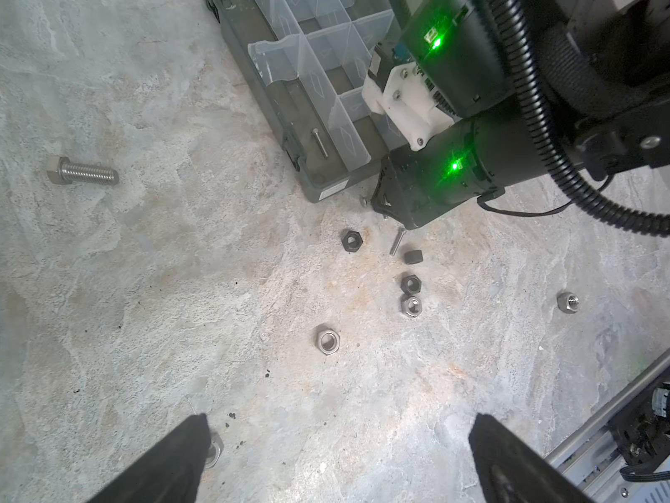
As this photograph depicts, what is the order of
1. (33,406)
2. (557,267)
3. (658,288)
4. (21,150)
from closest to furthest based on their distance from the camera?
(33,406), (21,150), (557,267), (658,288)

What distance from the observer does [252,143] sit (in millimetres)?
327

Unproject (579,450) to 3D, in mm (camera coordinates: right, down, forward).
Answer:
(305, 231, 332)

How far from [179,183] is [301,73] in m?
0.184

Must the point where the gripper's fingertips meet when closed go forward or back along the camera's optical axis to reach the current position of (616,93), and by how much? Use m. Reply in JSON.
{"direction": "forward", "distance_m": 0.038}

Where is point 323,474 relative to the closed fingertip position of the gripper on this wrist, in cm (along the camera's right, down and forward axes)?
(-1.3, 14.9, 17.6)

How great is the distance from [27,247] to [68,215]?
4.0 cm

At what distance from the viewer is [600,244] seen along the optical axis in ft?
1.373

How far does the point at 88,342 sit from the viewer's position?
0.251 m

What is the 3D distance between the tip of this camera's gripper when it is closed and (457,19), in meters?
0.184

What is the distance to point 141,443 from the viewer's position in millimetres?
243

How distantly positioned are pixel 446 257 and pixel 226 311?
10.34 inches

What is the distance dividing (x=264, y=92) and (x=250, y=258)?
16.5 centimetres

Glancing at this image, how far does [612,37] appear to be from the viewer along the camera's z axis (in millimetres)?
136

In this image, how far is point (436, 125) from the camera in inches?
8.78

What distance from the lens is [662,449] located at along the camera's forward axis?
340 mm

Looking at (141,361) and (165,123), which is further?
(165,123)

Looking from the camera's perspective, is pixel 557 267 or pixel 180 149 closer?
pixel 180 149

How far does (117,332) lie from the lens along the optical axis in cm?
25.8

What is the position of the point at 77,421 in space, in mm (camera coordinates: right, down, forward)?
(-217, 134, 237)

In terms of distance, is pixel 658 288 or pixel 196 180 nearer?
pixel 196 180

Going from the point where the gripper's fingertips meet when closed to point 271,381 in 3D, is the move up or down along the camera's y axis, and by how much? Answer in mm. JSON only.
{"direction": "down", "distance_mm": 65}

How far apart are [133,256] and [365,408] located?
10.62 inches

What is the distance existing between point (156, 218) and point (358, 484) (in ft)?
1.049

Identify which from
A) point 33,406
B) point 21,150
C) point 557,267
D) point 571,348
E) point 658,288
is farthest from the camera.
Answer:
point 658,288

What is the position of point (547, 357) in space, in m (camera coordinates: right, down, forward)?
(0.276, 0.129, 0.354)

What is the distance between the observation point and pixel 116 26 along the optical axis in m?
0.323
